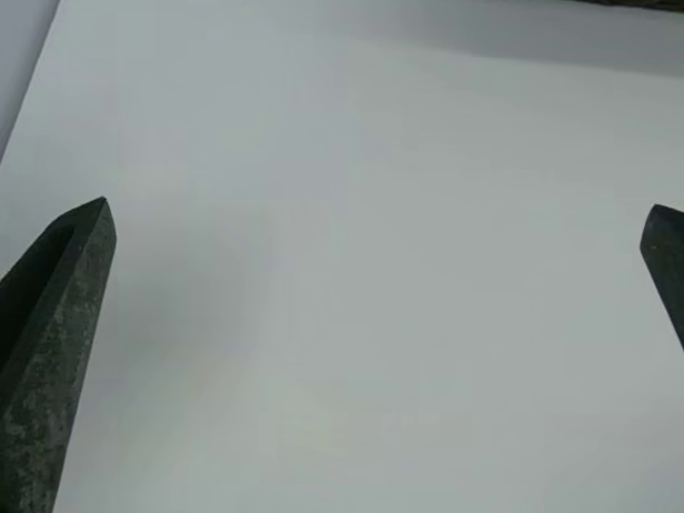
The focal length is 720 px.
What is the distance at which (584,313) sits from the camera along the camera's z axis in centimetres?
37.8

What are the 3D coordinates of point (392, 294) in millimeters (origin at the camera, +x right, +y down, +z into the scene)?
(27, 20, 385)

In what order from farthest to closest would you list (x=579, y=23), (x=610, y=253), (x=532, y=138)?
(x=579, y=23), (x=532, y=138), (x=610, y=253)

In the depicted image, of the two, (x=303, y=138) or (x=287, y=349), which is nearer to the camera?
(x=287, y=349)

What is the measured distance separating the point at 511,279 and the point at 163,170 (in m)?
0.206

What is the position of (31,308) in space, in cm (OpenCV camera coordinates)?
(-4.2, 0.7, 9.5)

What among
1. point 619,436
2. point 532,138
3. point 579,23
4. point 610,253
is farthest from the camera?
point 579,23

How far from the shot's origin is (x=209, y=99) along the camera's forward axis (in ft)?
1.419

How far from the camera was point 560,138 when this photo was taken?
1.363ft

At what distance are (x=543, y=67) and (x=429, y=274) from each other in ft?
0.497

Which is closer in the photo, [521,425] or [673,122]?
[521,425]

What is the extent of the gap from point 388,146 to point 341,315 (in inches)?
4.15

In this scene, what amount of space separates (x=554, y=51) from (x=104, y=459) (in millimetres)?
346

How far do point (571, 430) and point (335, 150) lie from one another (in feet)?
0.649

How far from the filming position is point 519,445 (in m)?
0.355

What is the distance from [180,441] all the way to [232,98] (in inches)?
7.98

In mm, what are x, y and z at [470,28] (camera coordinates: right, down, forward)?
(80, -142, 445)

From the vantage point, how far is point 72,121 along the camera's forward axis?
430 millimetres

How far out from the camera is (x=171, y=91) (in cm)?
43.5

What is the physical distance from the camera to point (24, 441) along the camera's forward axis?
8.3 cm

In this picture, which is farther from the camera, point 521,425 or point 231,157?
point 231,157

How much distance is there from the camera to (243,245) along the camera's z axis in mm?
397

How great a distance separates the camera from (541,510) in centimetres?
34.4
